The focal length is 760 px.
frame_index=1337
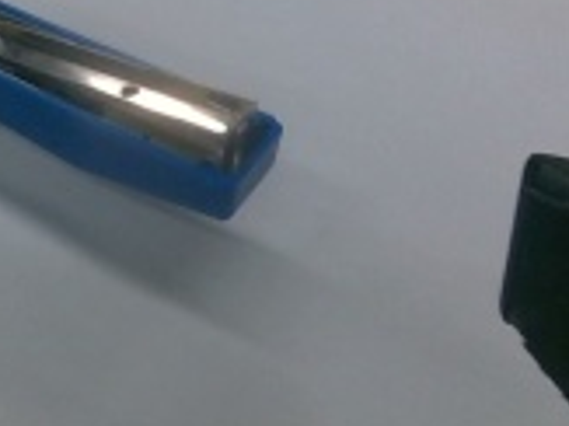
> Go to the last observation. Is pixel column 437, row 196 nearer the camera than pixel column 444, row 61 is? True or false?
True.
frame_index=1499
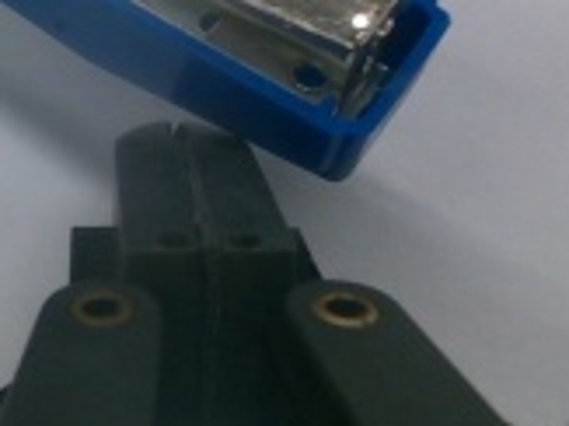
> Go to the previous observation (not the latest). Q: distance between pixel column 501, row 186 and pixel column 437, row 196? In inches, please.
0.7 inches.
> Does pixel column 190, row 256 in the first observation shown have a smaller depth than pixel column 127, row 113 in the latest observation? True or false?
False.
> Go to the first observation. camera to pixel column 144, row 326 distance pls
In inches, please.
6.4 inches.
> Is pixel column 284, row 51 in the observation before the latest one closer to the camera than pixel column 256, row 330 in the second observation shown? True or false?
False.
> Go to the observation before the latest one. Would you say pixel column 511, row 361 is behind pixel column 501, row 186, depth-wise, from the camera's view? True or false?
False.
